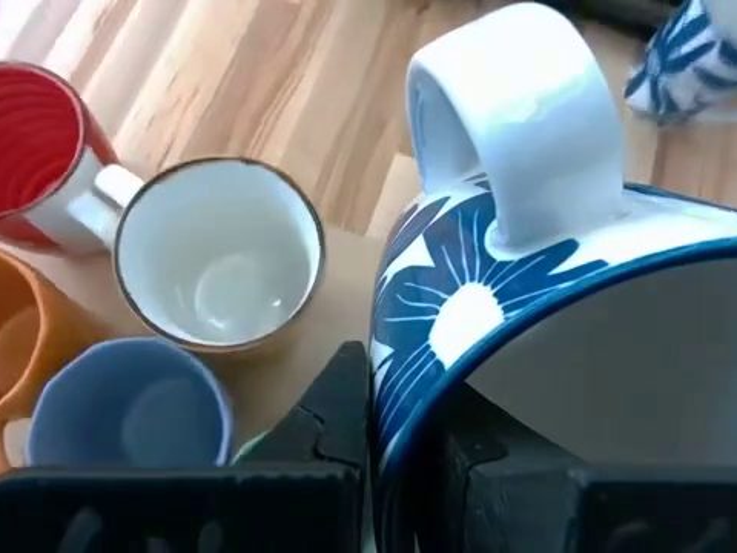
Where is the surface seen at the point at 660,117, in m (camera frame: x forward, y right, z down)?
(0.462, 0.264, -0.143)

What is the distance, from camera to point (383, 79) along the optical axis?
0.449 m

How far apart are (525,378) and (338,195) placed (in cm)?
31.2

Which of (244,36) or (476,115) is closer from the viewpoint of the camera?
(476,115)

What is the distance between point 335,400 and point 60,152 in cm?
27.8

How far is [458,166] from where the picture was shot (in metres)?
0.118

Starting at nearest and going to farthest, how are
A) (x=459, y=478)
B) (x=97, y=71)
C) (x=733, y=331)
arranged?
(x=459, y=478) → (x=733, y=331) → (x=97, y=71)

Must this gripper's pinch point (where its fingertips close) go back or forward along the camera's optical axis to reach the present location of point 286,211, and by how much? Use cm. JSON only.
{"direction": "forward", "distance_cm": 12.6}

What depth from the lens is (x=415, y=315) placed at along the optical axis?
88 millimetres

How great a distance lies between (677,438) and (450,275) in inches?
2.96

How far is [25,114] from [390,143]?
0.269 m

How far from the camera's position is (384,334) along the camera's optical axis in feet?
0.310

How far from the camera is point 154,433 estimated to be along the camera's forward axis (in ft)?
0.972

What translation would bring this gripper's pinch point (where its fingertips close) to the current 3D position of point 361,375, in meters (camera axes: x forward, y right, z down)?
(-0.022, -0.005, -0.003)

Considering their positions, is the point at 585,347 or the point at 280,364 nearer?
the point at 585,347

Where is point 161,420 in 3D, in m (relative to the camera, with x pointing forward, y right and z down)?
(0.299, -0.128, 0.089)

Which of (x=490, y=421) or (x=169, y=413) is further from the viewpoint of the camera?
(x=169, y=413)

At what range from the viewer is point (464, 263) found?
88 mm

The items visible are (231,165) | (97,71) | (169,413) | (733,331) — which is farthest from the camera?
(97,71)

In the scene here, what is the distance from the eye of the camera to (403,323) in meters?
0.090

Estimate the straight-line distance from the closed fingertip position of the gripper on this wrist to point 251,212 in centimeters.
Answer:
15.3

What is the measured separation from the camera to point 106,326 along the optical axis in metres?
0.314

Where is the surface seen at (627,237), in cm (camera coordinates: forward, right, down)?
(7.1, 3.6, -0.5)

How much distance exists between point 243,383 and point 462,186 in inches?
9.60

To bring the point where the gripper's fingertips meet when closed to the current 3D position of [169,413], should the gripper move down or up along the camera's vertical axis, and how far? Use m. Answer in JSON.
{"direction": "down", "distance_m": 0.065}

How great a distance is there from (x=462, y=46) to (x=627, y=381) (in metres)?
0.085

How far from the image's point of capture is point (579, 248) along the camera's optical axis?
2.95 inches
